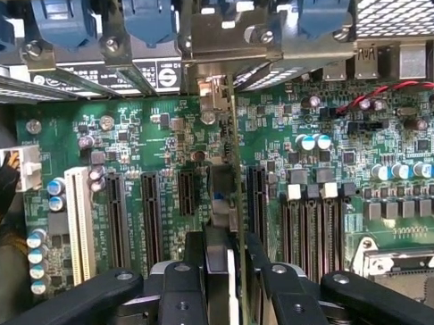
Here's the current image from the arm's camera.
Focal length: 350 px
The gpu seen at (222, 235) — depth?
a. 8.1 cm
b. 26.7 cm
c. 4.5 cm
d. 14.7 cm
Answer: d
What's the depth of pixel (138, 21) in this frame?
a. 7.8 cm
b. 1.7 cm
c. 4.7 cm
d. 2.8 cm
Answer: a
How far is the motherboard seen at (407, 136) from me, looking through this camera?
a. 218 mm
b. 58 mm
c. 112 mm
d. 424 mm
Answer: a
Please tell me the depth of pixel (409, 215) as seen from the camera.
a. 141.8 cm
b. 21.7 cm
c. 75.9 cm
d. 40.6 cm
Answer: b
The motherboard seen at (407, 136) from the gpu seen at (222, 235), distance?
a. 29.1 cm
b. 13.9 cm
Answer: b
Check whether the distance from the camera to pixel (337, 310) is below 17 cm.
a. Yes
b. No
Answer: a
